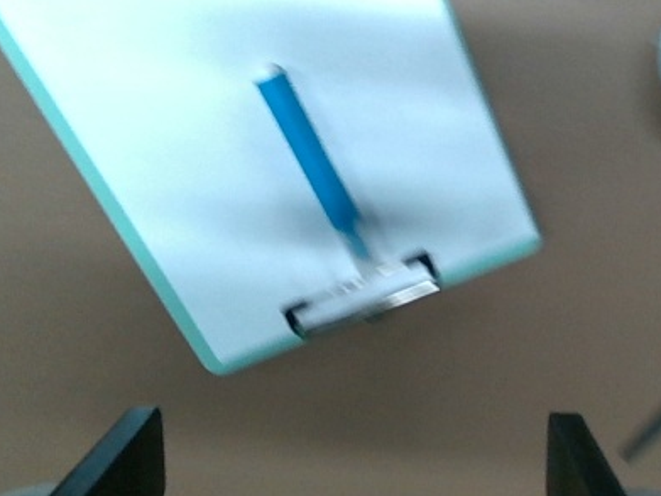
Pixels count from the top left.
* **the spot at (653, 452) camera distance:** 43.9 cm.
* **the spot at (337, 315) distance to camera:** 40.3 cm.
* **lens-to-spot at (58, 143) distance:** 37.5 cm.
* **the spot at (560, 5) depth estimate:** 32.3 cm.
* **the spot at (486, 110) observed depth:** 34.7 cm.
* **the spot at (568, 449) camera range:** 12.9 cm.
* **the spot at (83, 400) depth:** 44.8 cm.
